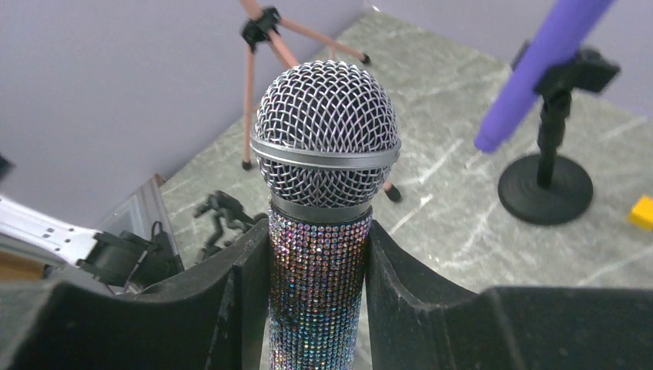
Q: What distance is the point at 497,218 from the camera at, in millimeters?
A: ~461 mm
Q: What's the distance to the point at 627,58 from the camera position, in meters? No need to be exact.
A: ~0.42 m
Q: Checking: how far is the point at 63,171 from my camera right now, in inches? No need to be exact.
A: ~28 in
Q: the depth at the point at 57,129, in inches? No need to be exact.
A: ~26 in
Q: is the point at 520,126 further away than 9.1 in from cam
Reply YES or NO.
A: YES
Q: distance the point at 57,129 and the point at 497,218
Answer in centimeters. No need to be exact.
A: ~83 cm
